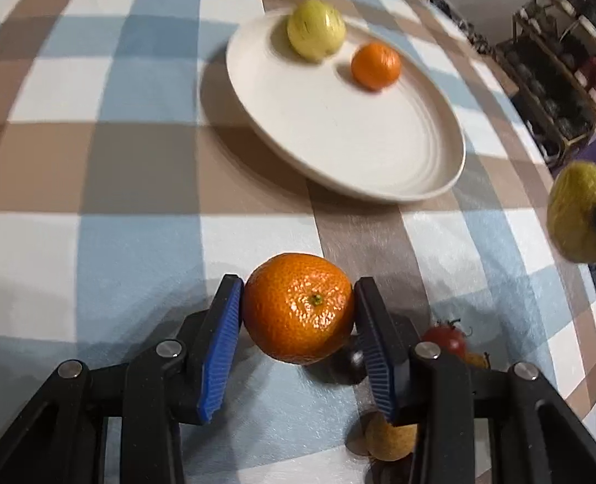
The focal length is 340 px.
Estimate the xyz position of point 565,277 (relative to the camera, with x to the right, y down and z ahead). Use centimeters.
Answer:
(32.1, 5.5, 31.4)

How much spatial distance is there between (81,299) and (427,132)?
31.0 cm

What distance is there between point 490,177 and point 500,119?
154 mm

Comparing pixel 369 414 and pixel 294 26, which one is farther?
pixel 294 26

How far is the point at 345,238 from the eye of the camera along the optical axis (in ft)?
0.74

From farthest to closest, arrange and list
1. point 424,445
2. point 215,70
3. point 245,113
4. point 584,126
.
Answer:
1. point 584,126
2. point 215,70
3. point 245,113
4. point 424,445

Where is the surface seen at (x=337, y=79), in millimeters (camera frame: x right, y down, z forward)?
(37, -150, 288)

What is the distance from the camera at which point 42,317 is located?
0.14m

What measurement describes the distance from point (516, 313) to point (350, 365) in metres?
0.19

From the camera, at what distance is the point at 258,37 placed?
256 millimetres

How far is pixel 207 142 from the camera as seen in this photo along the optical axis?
0.22 metres

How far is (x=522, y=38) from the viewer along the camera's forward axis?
143.0cm

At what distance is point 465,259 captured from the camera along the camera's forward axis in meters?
0.26

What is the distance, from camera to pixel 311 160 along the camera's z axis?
23.8 centimetres

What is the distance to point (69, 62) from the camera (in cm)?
20.0

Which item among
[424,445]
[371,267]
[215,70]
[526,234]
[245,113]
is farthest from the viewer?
[526,234]

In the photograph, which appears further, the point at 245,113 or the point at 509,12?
the point at 509,12

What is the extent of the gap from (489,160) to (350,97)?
0.19 m

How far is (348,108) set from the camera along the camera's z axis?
0.908ft

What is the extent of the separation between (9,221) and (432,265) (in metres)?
0.29

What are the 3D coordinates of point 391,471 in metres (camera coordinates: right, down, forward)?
(0.052, 0.133, 0.156)

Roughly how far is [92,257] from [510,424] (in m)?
0.19

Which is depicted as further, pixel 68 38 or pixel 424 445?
pixel 68 38
